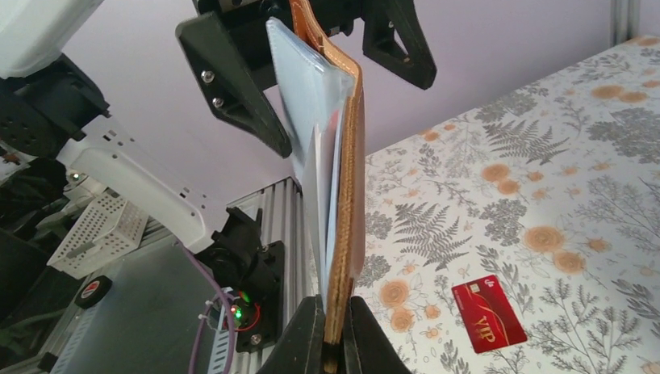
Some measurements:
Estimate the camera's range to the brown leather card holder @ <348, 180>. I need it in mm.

96 millimeters

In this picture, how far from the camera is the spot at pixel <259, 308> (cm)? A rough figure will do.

51 centimeters

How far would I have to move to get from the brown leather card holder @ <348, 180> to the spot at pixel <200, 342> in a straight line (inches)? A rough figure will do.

21 inches

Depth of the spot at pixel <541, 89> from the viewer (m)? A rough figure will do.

0.65 meters

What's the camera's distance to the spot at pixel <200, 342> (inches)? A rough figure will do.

21 inches

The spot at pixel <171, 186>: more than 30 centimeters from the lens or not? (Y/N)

Y

